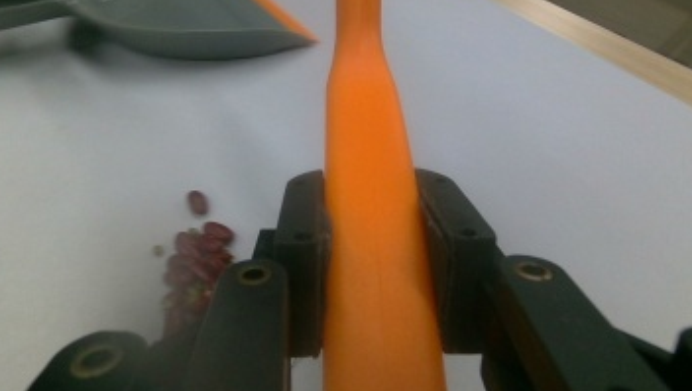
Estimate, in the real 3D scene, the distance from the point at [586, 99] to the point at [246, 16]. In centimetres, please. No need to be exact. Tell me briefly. Close to 25 centimeters.
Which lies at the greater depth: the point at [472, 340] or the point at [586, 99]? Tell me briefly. The point at [586, 99] is farther.
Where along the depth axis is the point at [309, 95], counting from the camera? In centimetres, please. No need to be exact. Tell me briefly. Roughly 27 centimeters from the viewpoint.
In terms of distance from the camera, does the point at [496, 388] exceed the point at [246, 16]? no
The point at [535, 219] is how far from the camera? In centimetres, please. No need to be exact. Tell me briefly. 22 centimeters from the camera.
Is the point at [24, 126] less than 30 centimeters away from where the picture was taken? yes
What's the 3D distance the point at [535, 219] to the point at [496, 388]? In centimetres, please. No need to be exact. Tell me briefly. I get 17 centimeters.
